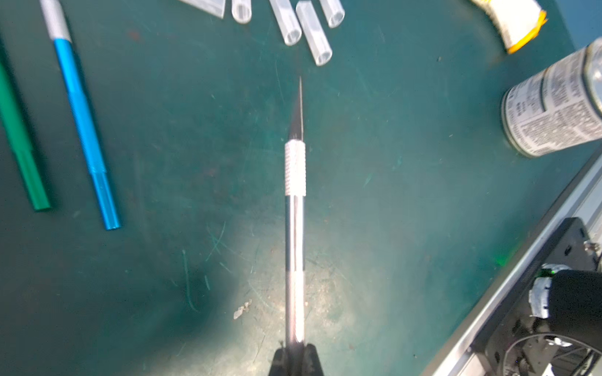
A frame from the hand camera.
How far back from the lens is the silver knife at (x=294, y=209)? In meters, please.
0.088

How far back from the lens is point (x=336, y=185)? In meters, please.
0.176

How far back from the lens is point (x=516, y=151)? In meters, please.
0.257

